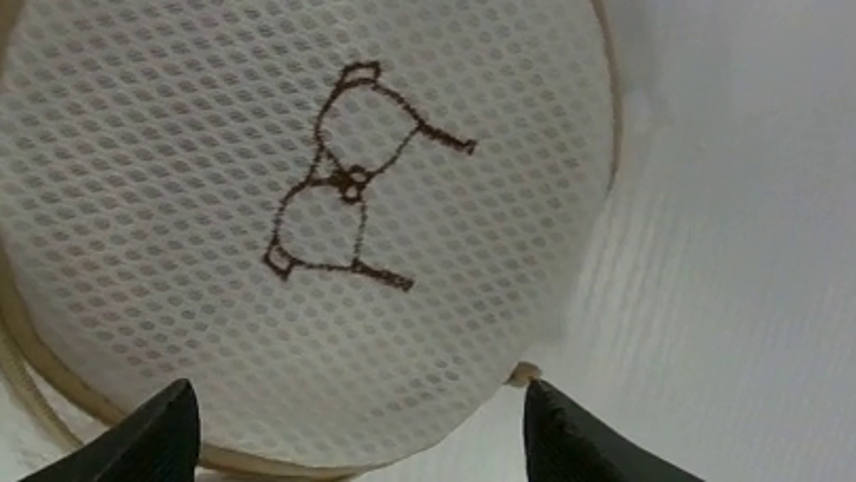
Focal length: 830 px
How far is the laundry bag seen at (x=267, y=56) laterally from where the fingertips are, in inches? Left: 0.8 inches
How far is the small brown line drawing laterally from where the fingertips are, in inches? Right: 0.1 inches
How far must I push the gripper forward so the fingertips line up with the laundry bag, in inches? 3.1 inches
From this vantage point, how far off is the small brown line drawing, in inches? 7.7 inches
